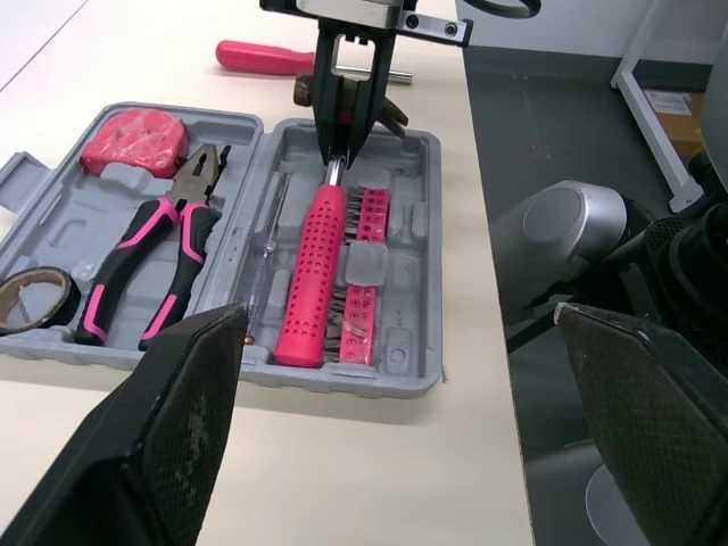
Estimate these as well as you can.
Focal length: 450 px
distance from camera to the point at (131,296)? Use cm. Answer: 24.0 centimetres
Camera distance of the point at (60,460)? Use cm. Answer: 5.5 centimetres
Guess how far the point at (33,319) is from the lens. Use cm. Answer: 22.3 centimetres
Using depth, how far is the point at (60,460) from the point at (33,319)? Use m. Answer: 0.213 metres
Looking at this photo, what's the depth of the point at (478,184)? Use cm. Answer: 32.5 centimetres
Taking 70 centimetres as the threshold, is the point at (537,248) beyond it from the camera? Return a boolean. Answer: false
